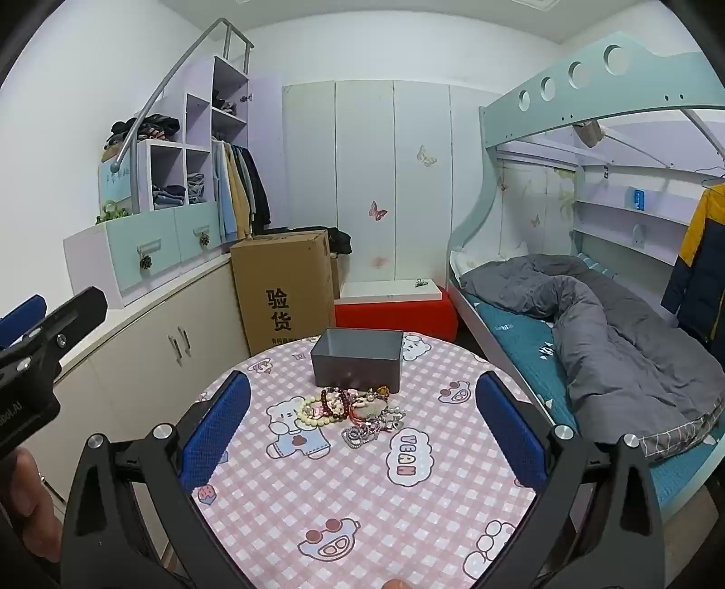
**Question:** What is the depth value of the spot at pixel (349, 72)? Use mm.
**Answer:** I'd estimate 1472 millimeters.

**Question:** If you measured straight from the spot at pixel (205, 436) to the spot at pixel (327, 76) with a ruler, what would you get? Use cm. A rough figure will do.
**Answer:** Around 211 centimeters.

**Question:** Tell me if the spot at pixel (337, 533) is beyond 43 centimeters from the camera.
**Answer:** no

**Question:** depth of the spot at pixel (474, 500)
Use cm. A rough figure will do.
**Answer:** Estimated at 23 centimeters.

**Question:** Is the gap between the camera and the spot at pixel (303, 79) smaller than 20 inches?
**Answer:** no

